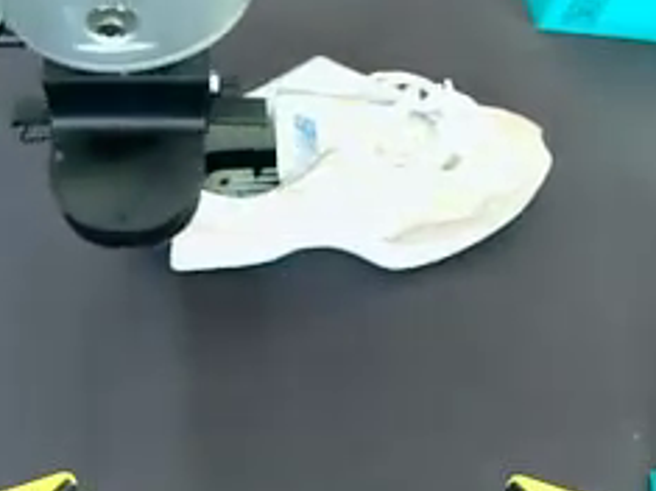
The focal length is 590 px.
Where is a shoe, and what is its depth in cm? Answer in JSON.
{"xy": [400, 171], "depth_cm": 34.9}
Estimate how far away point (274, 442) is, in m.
0.379
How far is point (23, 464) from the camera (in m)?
0.369
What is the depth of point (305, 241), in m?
0.396
